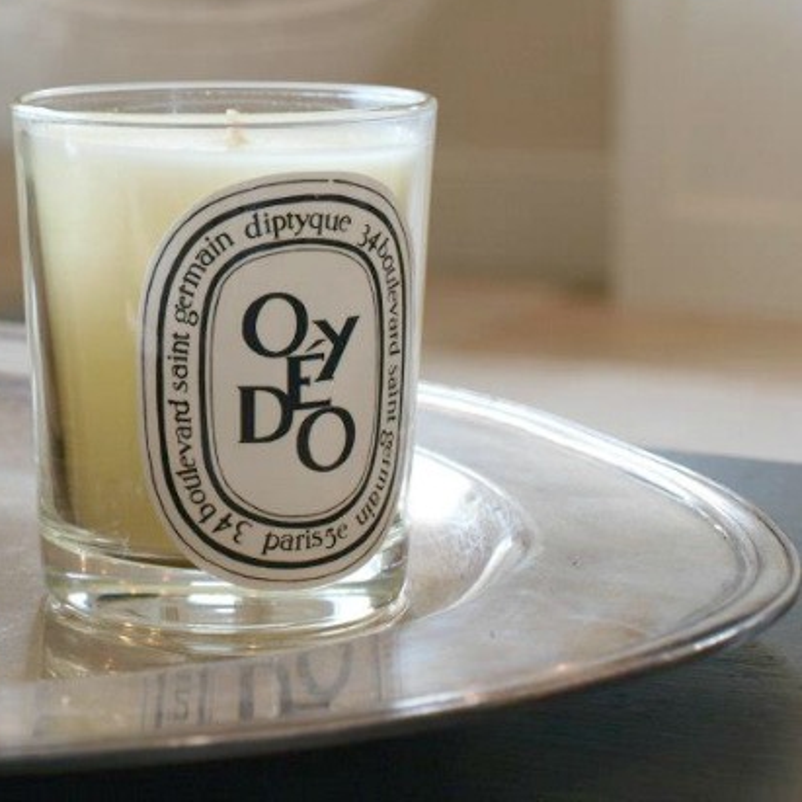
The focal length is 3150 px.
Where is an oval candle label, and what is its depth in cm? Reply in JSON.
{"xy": [278, 375], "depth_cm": 52.2}
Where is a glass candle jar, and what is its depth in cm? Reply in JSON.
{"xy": [225, 350], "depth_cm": 52.0}
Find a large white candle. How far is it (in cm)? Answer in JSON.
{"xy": [116, 252], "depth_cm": 53.2}
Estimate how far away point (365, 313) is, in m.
0.530
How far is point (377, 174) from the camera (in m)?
0.531
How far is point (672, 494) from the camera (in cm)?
59.2
